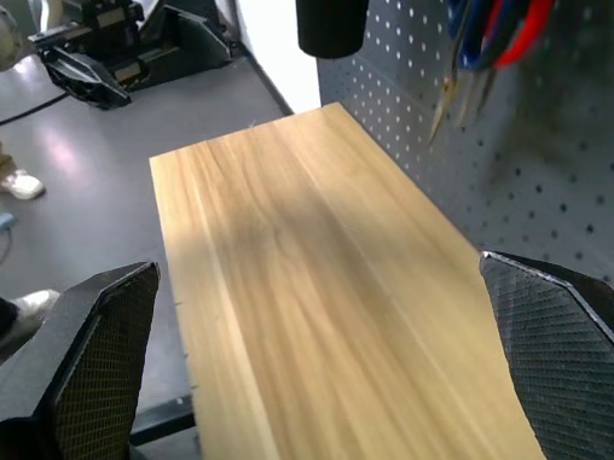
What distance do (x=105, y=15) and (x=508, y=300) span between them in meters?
0.320

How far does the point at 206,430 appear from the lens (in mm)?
338

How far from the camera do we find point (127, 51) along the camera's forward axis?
33.6cm

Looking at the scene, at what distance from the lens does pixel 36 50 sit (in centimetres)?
30.4

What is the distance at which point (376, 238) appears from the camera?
48.4 centimetres

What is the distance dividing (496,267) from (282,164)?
51.4 cm

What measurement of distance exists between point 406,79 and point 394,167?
0.364 ft

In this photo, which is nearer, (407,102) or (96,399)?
(96,399)

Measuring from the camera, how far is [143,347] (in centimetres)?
8.9

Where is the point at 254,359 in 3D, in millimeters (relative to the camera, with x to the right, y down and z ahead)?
(-43, 105, 385)

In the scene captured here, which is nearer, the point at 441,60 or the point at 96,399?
the point at 96,399

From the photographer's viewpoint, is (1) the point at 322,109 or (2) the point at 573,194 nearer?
(2) the point at 573,194

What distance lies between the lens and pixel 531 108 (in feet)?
1.100

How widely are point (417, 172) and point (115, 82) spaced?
1.153 ft

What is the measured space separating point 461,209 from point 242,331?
0.246m

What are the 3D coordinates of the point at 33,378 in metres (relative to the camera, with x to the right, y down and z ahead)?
(-0.035, 0.019, 0.059)

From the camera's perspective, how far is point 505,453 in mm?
316

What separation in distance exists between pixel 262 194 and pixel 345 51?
191 millimetres

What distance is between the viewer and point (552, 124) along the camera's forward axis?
1.056ft

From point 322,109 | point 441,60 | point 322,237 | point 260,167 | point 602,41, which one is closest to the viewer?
point 602,41

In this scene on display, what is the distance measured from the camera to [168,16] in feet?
1.150

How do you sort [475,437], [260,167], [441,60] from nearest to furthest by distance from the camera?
[475,437], [441,60], [260,167]

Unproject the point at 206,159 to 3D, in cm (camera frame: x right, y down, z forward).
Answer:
(-13.6, -9.5, 63.5)
